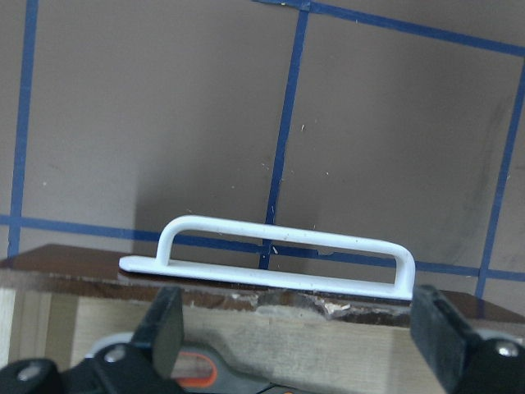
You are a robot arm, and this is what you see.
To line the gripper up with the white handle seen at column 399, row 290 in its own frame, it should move 7 centimetres right and 4 centimetres down.
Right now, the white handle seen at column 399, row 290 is 12 centimetres from the gripper tips.
